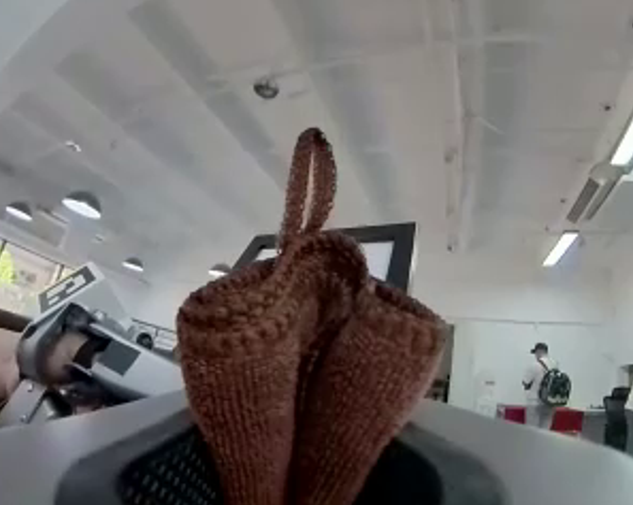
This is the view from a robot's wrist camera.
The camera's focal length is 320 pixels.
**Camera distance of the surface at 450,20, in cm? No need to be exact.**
About 209 cm from the camera.

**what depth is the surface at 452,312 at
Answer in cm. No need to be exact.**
Approximately 615 cm.

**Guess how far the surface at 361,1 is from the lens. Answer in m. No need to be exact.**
Looks like 2.11 m.

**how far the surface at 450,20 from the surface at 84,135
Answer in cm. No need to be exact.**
Just about 526 cm.

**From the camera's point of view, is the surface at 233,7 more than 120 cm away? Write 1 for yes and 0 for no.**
1

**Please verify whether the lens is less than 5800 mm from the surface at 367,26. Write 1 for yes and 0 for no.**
1

